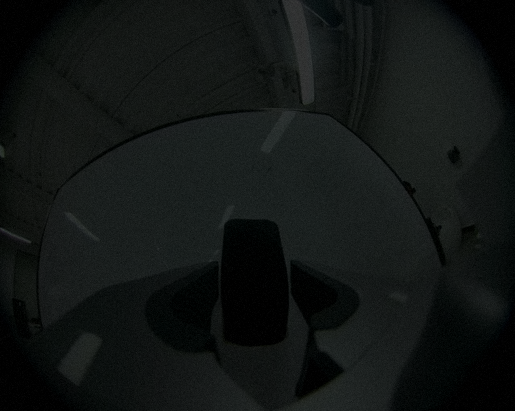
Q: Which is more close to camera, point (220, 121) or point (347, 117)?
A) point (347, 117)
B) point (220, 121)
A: B
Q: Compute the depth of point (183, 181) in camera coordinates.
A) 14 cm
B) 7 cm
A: A
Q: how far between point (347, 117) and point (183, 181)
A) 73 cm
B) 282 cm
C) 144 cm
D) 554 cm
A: B
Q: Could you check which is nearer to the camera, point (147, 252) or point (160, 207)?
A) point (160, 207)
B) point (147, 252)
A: B
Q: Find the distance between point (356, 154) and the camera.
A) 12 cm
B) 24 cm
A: B
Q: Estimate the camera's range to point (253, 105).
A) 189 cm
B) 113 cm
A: B
